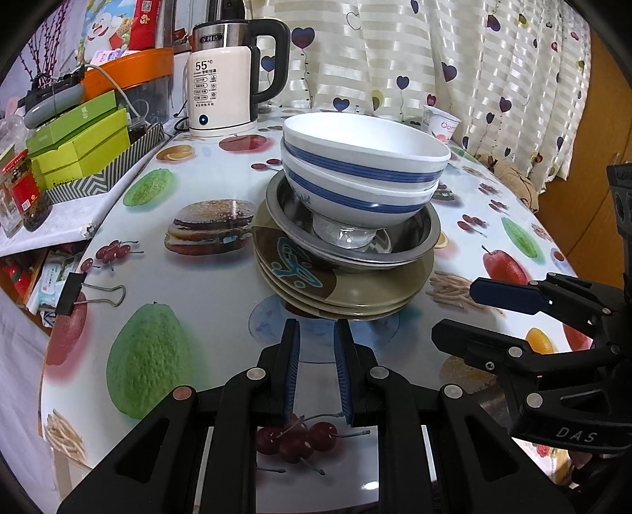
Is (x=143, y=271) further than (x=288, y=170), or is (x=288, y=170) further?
(x=143, y=271)

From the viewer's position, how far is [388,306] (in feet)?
0.50

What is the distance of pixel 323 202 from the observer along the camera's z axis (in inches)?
5.27

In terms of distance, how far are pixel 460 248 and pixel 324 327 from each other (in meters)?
0.19

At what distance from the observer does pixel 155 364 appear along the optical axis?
0.13 m

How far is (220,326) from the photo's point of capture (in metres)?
0.16

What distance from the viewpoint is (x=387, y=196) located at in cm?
11.9

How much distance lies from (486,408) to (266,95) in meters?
0.54

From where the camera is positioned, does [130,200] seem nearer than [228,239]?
No

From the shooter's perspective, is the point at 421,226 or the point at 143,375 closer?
the point at 143,375

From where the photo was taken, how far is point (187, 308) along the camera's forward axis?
0.16 metres

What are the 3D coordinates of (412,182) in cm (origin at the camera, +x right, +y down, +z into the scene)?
(5.2, -4.3, 11.5)

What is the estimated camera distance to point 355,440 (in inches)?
4.60

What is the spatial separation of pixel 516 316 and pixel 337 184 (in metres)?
0.23

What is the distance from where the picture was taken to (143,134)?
0.35 meters

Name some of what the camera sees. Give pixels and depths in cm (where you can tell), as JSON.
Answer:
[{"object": "steel basin", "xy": [419, 237]}, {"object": "curtain", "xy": [454, 48]}, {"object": "table", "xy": [205, 308], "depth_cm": 16.6}]

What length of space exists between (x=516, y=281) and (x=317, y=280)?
25.5cm

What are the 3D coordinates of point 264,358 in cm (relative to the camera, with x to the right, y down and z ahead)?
(-2.0, 3.8, 9.1)
